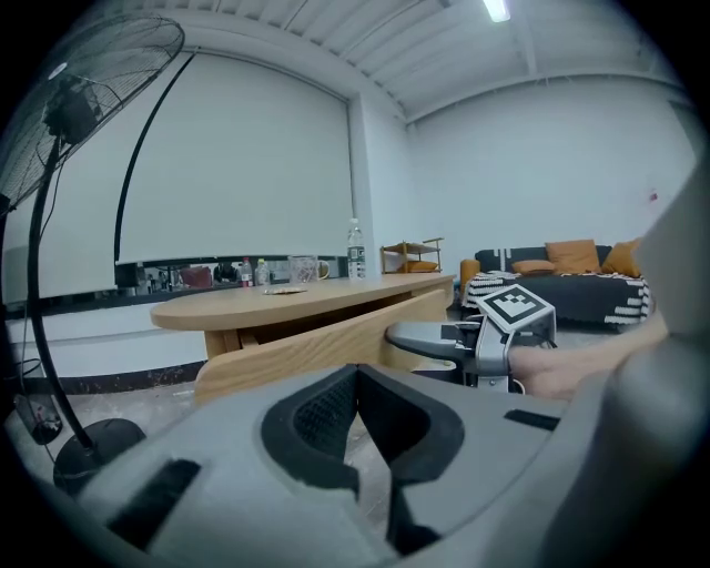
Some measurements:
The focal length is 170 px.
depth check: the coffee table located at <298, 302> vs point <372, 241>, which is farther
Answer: Point <372, 241>.
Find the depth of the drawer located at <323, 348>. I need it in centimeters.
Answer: 13.9 centimeters.
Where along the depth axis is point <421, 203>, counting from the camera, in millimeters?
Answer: 2080 millimeters.
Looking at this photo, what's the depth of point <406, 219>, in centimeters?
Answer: 180.3 centimeters.
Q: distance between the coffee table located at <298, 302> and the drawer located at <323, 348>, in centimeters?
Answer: 6.7 centimeters.
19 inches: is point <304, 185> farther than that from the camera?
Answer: Yes.
